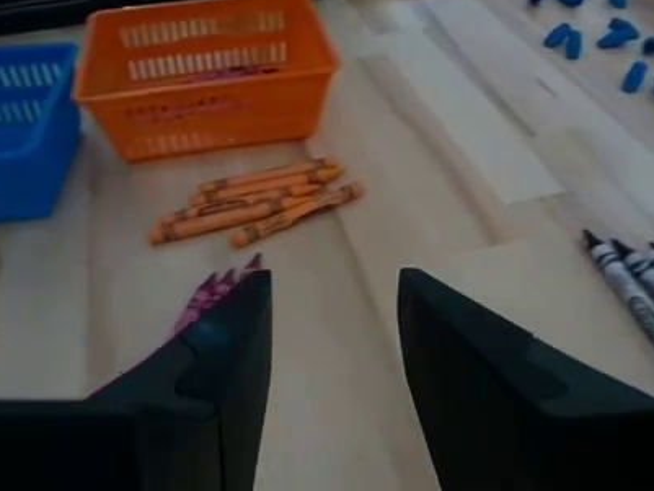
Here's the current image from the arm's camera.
Which direction, left or right, do you sweep the grey crayon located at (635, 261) to get it farther from the gripper, as the camera sees it?
right
If you stood opposite the camera facing the lens, which side is the grey crayon on, left or right?
left
For someone looking through this camera's viewfinder, is the orange basket located at (165, 93) on their left or right?
left
